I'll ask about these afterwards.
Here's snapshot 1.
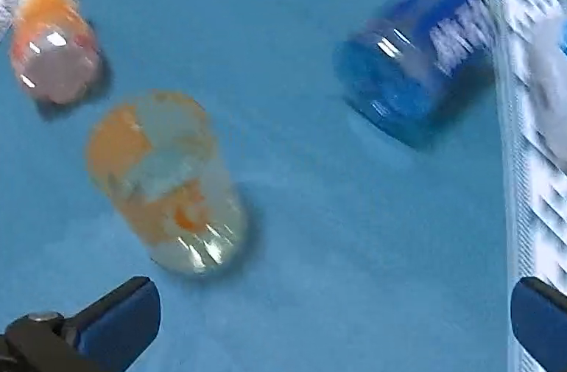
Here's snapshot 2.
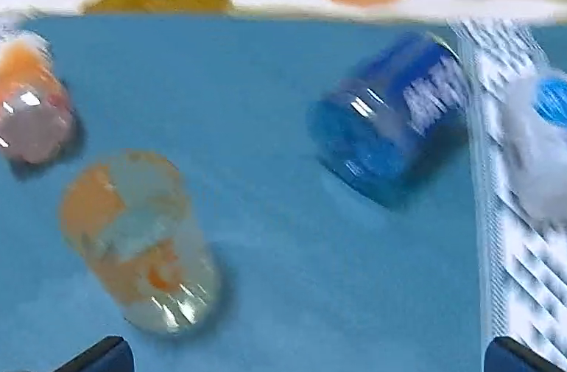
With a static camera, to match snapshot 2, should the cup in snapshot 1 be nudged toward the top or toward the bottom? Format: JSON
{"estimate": "toward the bottom"}

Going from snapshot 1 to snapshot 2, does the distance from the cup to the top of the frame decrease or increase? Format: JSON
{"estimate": "increase"}

